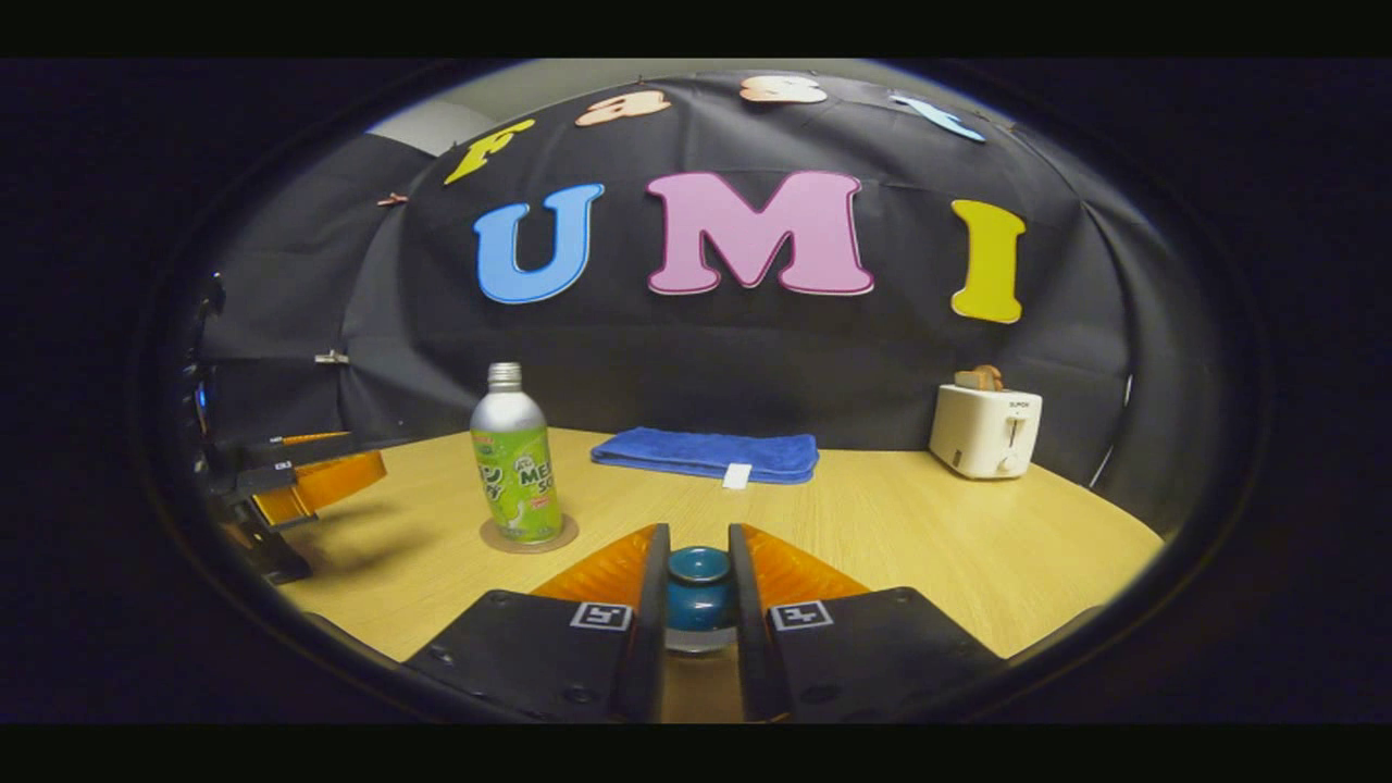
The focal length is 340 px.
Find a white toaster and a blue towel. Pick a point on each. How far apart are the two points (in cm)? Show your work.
White toaster: pixel (983, 436), depth: about 37.7 cm
Blue towel: pixel (679, 452), depth: about 55.3 cm
Gap in the image plane: about 45.2 cm
Depth gap = 55.3 - 37.7 = 17.6 cm
Distance = sqrt(gap in the image plane^2 + depth gap^2) = sqrt(45.2^2 + 17.6^2) = 48.5 cm
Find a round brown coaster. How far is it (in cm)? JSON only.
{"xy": [491, 534], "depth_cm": 26.5}
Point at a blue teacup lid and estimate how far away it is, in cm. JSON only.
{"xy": [698, 563], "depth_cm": 12.1}
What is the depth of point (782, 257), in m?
0.516
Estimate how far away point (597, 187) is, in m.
0.520
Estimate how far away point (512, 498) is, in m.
0.234
